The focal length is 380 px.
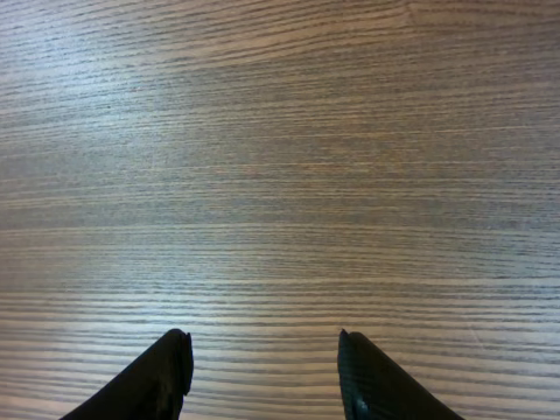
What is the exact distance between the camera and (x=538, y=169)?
0.178m

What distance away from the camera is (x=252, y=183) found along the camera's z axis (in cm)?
20.3

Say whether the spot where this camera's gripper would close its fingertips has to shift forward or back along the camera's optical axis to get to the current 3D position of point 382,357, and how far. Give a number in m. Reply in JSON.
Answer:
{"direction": "back", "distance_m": 0.019}

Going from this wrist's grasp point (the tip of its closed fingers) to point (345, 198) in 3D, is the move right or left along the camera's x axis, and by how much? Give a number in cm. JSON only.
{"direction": "right", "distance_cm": 3.8}

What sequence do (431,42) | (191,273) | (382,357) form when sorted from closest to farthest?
(382,357) < (431,42) < (191,273)

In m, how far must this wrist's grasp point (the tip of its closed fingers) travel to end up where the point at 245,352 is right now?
0.153

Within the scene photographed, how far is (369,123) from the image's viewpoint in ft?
0.606

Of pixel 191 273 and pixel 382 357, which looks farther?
pixel 191 273

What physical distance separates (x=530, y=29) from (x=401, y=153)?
0.235 ft

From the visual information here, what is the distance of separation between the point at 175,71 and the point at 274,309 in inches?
5.63

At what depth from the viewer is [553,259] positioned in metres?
0.189

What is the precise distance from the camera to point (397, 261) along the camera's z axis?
20.3 cm

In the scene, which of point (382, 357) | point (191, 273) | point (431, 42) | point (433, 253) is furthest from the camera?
point (191, 273)

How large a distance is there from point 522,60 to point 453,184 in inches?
2.37

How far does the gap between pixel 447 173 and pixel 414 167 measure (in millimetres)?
15

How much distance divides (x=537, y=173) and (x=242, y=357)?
190 millimetres

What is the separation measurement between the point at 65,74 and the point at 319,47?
0.455 ft

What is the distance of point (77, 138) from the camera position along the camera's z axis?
21.3cm

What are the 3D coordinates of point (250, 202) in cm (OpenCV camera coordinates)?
(-1.6, -0.4, 20.7)

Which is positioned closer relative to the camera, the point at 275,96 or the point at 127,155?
the point at 275,96

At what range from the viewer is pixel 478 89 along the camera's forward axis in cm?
17.3

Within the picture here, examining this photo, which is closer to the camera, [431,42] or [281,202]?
[431,42]

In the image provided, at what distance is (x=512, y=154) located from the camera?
0.178 metres

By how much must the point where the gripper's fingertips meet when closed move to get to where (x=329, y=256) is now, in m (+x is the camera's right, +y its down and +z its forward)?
(0.031, -0.009, 0.113)

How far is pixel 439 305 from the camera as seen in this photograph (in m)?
0.206

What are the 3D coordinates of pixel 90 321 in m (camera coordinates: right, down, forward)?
(-0.129, 0.076, 0.251)

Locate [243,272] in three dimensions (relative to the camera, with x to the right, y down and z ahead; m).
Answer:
(-0.022, 0.036, 0.220)
